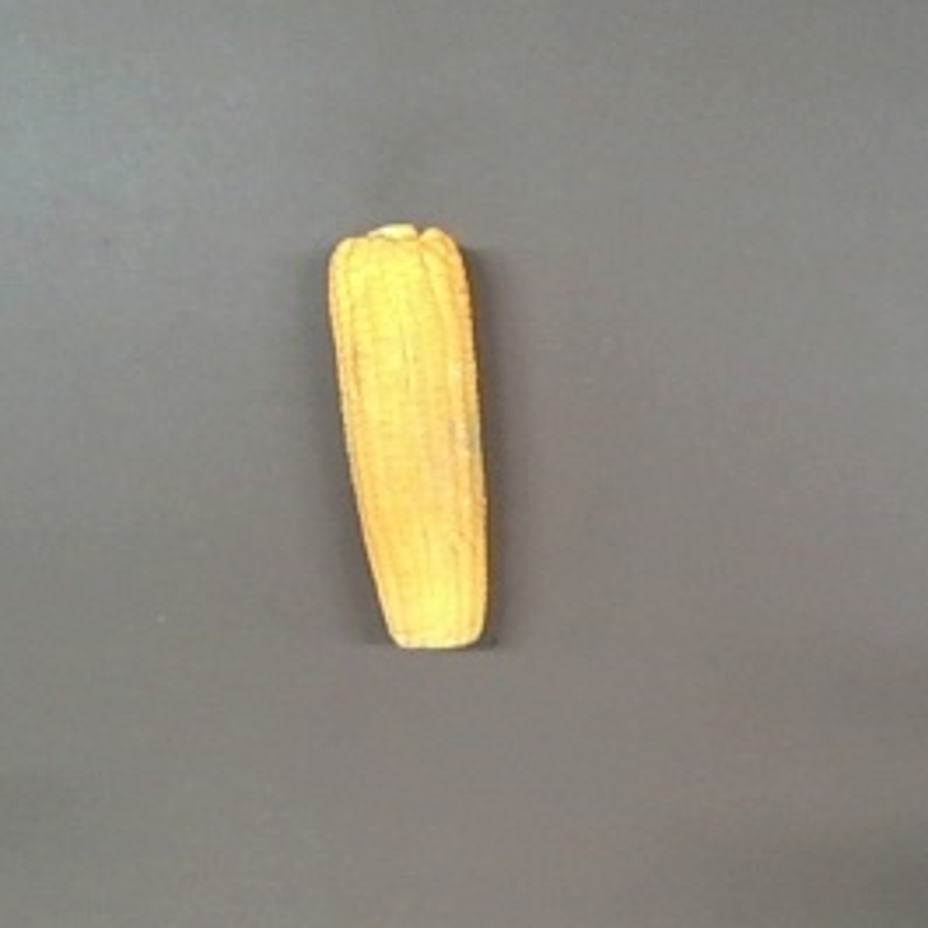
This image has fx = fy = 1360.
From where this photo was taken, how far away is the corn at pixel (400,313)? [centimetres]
It's about 47.5cm away.
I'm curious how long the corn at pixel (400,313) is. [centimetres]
About 15.5cm, I think.
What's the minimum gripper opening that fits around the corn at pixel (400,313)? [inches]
roughly 1.8in
